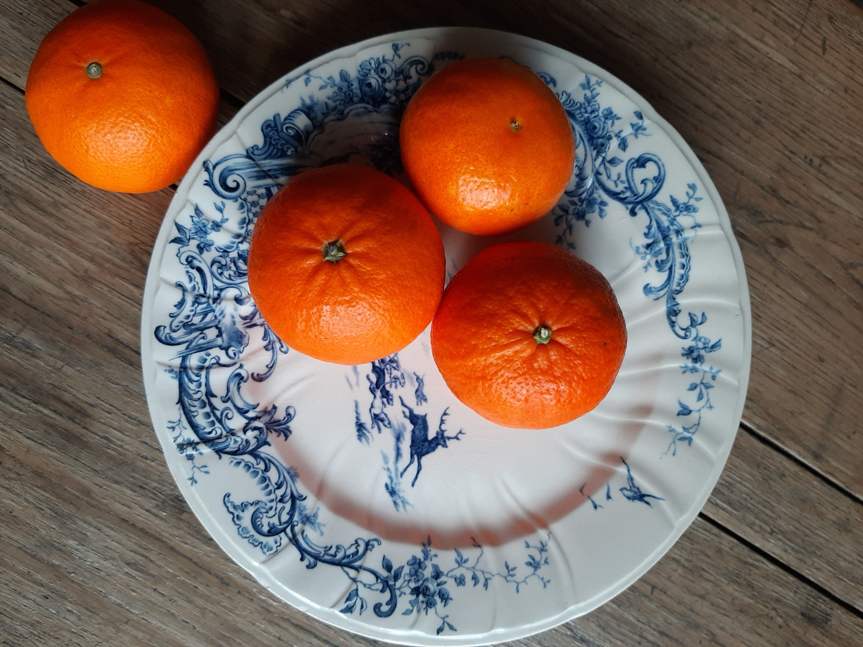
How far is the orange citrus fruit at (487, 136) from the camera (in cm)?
23.5
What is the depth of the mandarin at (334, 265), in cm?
23.2
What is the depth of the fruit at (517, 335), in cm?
23.5
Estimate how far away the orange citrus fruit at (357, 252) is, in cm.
23.2
